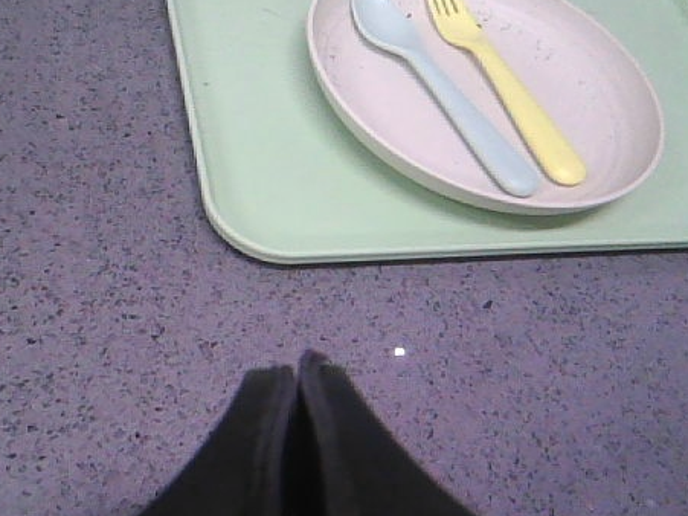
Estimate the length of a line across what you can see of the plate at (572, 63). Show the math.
True size: about 19.4 cm
Edge pixels: (311, 6), (655, 167)
Size in the image = sqrt((655 - 311)^2 + (167 - 6)^2) = 380 px
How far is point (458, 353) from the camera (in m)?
0.317
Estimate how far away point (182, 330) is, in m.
0.294
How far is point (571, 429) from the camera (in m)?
0.308
